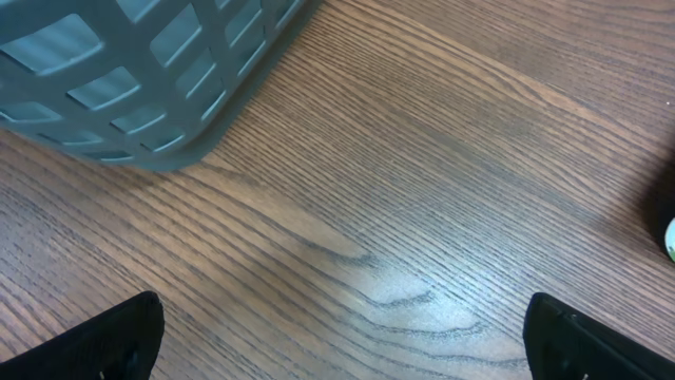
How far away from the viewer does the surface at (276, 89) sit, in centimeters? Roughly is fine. About 23 cm.
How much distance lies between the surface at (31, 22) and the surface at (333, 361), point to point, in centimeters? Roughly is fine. About 18 cm.
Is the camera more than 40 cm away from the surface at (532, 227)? No.
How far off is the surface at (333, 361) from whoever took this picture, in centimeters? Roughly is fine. About 18 cm.
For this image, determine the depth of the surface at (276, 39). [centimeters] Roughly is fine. About 21 cm.
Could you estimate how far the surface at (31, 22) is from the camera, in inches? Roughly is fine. About 3 in.
